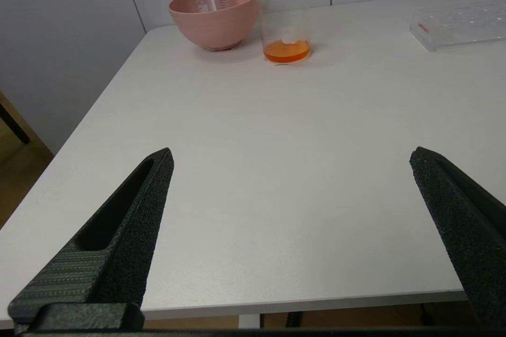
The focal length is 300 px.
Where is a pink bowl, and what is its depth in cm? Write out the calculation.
Pixel: (218, 28)
Endpoints: (177, 25), (253, 25)
Size in the image = 253 - 177 = 76 px
Actual size ≈ 12.1 cm
Depth = focal length · actual size / size in the image = 300 · 12.1 / 76 = 47.8 cm
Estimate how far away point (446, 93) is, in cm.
35.3
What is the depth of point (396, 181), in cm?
27.1
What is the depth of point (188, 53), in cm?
52.1
